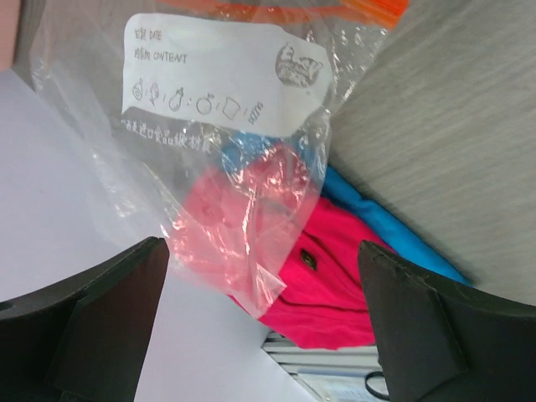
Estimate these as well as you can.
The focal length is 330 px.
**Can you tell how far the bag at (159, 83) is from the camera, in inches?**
7.3 inches.

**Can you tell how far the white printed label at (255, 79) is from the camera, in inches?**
6.4 inches.

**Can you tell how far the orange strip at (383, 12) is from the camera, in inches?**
5.3 inches.

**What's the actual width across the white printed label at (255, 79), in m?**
0.050 meters.

